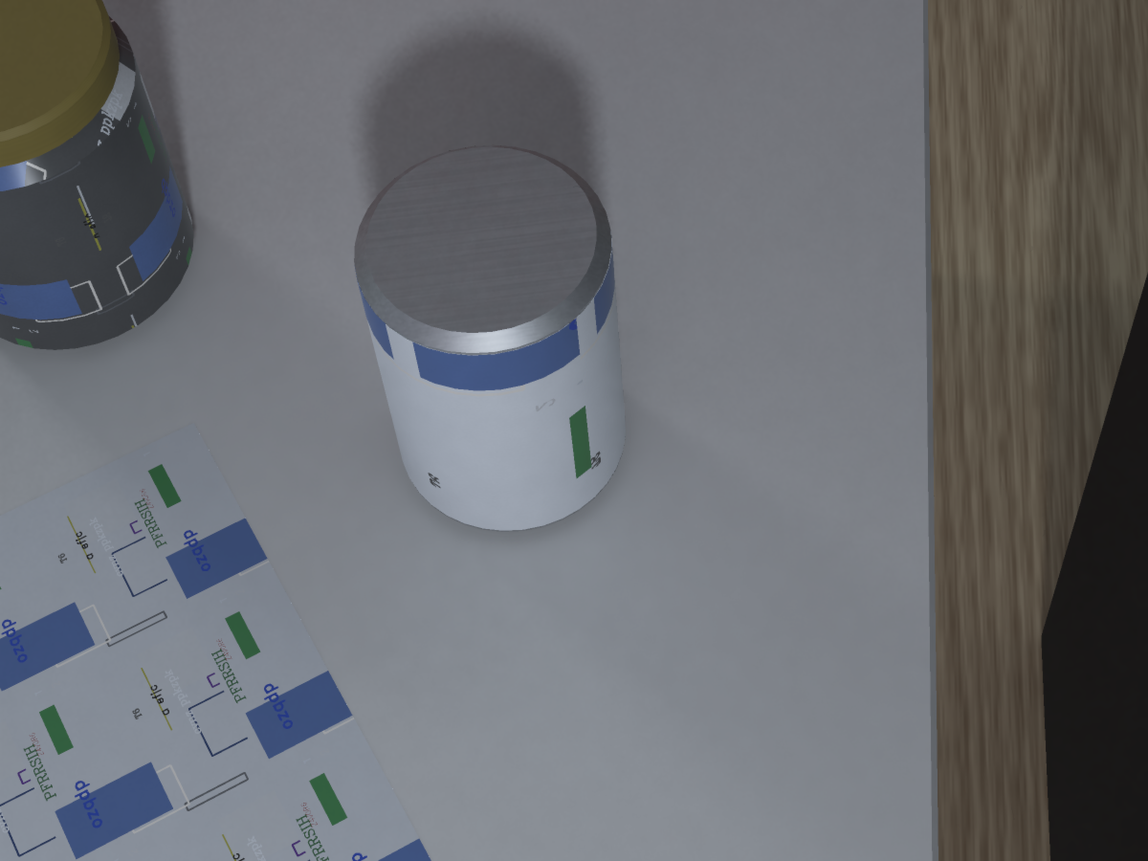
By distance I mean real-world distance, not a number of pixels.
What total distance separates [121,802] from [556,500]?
16.0 centimetres

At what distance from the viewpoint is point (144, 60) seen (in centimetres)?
78.6

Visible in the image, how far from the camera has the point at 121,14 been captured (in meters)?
0.799

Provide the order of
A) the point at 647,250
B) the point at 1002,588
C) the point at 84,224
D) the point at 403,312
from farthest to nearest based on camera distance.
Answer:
1. the point at 1002,588
2. the point at 647,250
3. the point at 84,224
4. the point at 403,312

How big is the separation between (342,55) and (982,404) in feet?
2.656

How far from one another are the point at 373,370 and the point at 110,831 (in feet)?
0.580

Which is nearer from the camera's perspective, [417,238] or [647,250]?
[417,238]

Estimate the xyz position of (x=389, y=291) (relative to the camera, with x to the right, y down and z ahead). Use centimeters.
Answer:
(-5.2, -3.9, 58.6)

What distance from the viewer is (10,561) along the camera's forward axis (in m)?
0.674

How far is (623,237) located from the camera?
72.8 centimetres

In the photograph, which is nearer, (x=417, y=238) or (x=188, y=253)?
(x=417, y=238)

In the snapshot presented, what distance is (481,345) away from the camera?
0.578m

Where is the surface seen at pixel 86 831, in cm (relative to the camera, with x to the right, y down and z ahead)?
(-14.6, 12.0, 62.4)

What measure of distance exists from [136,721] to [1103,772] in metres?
0.642

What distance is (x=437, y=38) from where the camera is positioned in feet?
2.567

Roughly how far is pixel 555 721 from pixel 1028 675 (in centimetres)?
80.5

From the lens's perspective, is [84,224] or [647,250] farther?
[647,250]

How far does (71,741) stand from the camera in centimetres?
63.9

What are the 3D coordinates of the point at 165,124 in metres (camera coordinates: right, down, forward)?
(-0.150, -0.112, 0.768)

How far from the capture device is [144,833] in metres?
0.622

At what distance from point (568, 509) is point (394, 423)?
62mm

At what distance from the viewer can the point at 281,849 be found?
61.7cm

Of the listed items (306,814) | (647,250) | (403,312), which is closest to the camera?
(403,312)
